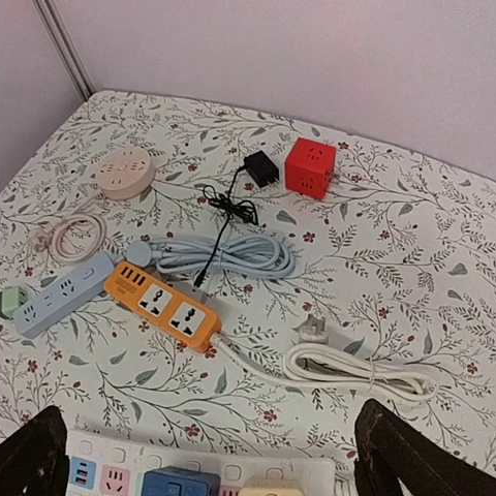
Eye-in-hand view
To place the orange power strip @ (191, 322) at the white power strip @ (102, 460), which direction across the image would it travel, left or right? -> left
In the frame, which way do you look from the white power strip @ (102, 460) to find the orange power strip @ (191, 322): down or up? -> up
